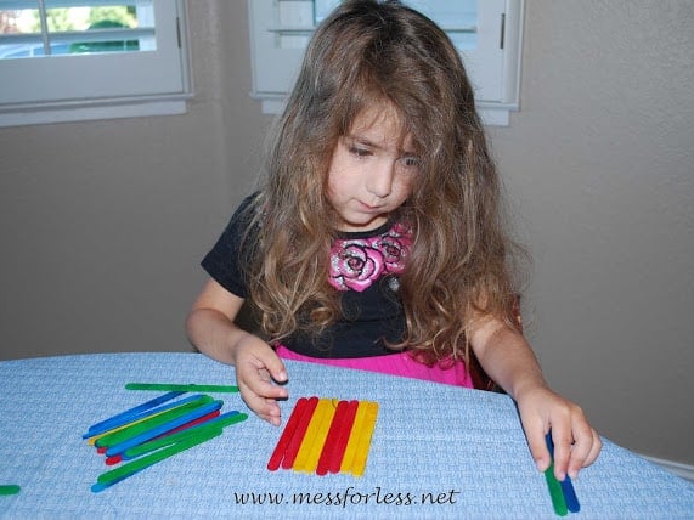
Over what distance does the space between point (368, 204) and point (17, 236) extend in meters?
1.12

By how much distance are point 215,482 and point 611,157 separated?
113cm

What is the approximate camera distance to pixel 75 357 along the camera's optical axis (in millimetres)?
934

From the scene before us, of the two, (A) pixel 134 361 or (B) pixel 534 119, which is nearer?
(A) pixel 134 361

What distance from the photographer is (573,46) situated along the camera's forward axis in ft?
4.65

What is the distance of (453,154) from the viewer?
1012 mm

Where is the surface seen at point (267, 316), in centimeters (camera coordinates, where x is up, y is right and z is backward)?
(-9, -13, -111)

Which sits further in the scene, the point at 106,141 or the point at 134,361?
the point at 106,141

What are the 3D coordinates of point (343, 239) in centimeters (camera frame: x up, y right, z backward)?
(3, -1, -111)

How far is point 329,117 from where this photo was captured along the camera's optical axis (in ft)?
3.14

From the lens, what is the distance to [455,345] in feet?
3.45

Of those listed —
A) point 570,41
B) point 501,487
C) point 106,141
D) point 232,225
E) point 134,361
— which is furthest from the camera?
point 106,141

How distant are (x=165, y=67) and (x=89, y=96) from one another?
0.20 metres

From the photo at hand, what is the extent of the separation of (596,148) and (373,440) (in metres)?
0.98

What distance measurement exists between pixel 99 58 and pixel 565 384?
1378 mm

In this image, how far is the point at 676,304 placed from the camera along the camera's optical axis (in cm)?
148

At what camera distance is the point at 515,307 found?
1075 millimetres

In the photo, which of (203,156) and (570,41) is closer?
(570,41)

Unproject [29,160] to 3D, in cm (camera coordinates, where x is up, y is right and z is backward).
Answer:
(24, -78, -165)

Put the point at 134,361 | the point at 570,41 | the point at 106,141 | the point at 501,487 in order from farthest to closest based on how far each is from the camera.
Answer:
the point at 106,141 → the point at 570,41 → the point at 134,361 → the point at 501,487

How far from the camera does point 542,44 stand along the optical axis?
1.44m

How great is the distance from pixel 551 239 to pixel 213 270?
811mm

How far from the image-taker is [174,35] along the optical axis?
1694 millimetres
